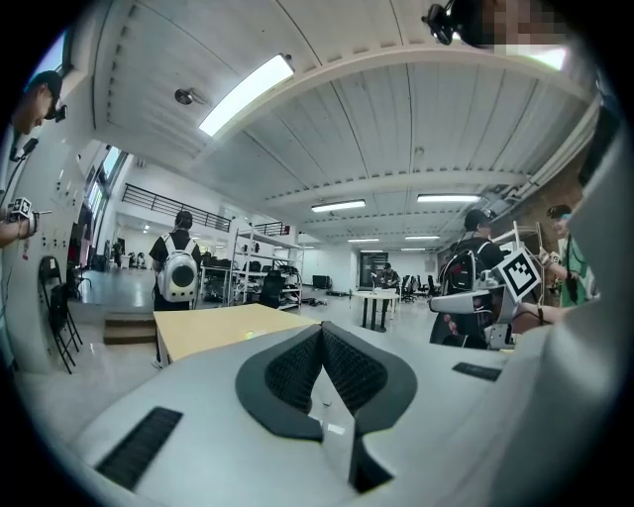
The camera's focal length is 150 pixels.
Input: Depth to the table at (224, 328), please.
a) 0.56 metres b) 0.81 metres
Output: b
Input: is the point at (375, 191) more distant from the lens than the point at (284, 189)
a) No b) Yes
Output: a
Input: Is it the point at (373, 236) or the point at (315, 134) that's farther from the camera?
a) the point at (315, 134) b) the point at (373, 236)
Output: b
